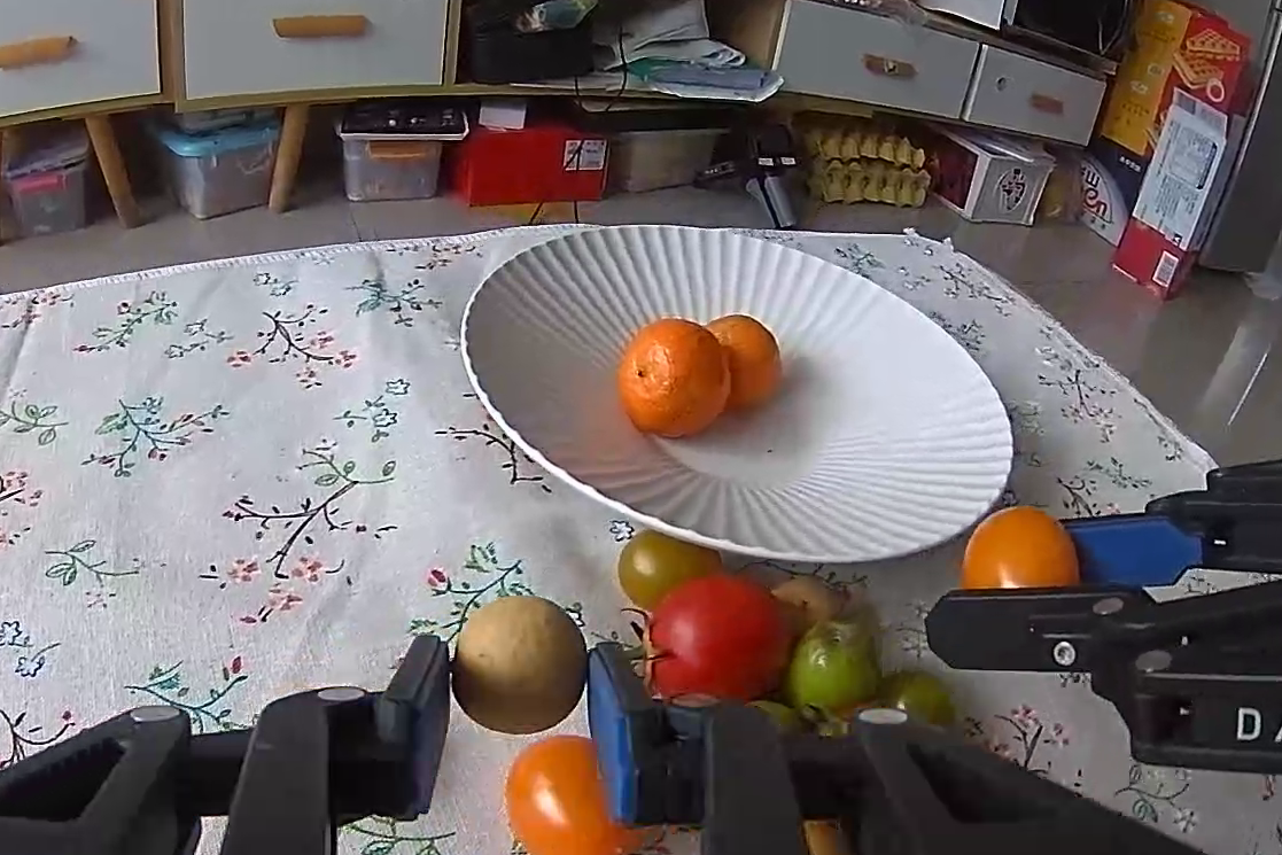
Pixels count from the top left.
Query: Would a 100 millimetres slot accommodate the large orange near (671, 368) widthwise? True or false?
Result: True.
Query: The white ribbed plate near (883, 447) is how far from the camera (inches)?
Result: Depth: 12.2 inches.
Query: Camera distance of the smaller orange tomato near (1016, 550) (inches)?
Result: It's about 6.7 inches away.
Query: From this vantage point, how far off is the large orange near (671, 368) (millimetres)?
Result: 296 millimetres or so.
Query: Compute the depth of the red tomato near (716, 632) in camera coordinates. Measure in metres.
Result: The camera is 0.219 metres from the red tomato near (716, 632).
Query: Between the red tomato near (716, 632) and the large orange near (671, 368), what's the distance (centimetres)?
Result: Roughly 11.0 centimetres.
